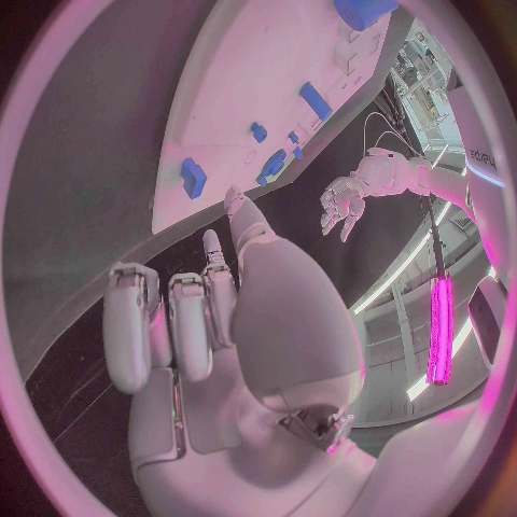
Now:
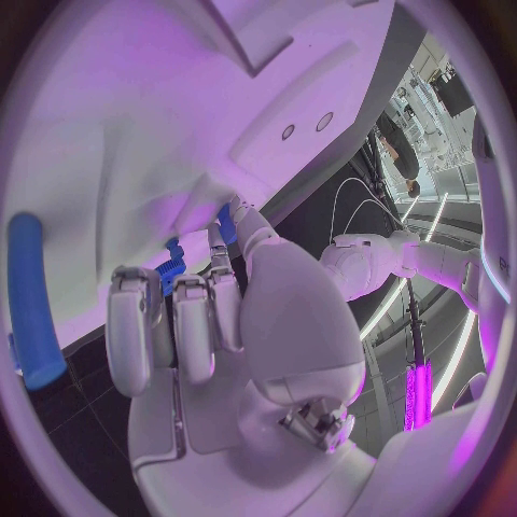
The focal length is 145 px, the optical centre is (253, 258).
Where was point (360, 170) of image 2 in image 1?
[382, 108]
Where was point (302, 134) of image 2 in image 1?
[347, 86]
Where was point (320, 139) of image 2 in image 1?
[354, 87]
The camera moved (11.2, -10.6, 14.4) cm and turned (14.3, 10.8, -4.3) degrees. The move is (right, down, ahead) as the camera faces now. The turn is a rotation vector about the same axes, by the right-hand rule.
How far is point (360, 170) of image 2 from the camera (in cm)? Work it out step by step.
In image 1: (382, 108)
Lens distortion: too large to triangulate
Estimated depth ≈ 51.3 cm
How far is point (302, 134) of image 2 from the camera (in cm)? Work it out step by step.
In image 1: (347, 86)
Lens distortion: too large to triangulate
Estimated depth ≈ 11.2 cm
